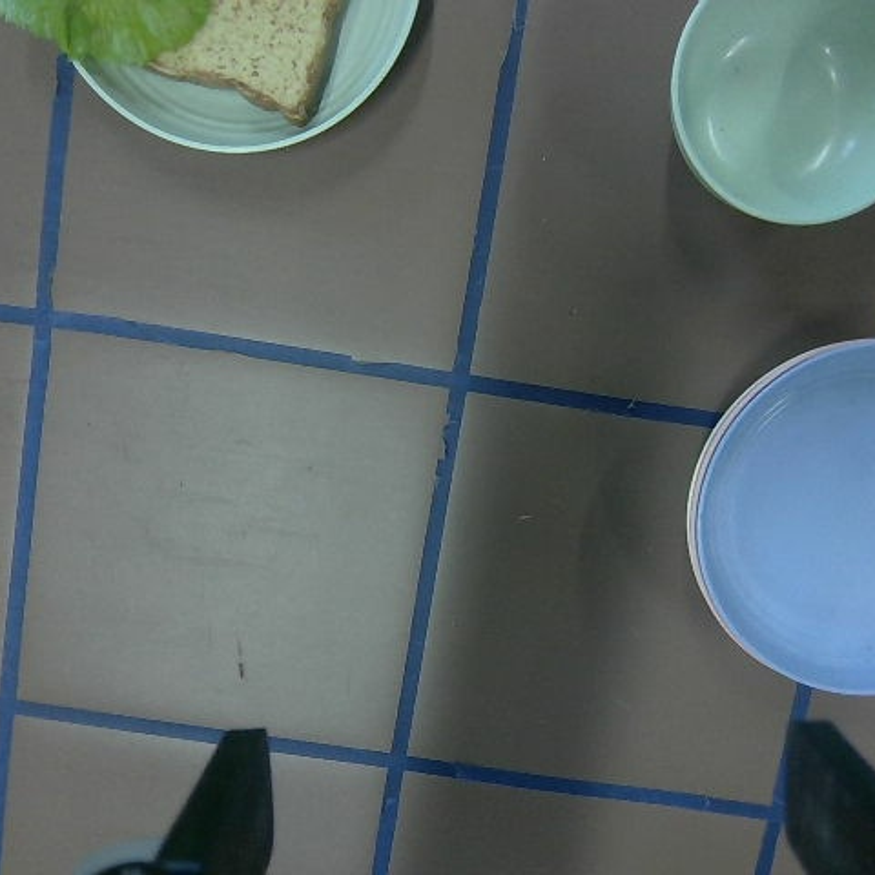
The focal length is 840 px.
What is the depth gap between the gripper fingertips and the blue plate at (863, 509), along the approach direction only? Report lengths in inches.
13.3 in
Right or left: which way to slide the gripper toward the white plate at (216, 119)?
left
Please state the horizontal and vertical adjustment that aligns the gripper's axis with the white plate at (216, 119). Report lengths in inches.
left by 5.7 in and up by 7.9 in
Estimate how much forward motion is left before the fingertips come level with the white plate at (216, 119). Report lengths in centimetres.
32.5 cm
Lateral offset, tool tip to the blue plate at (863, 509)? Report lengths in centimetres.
right by 22.8 cm
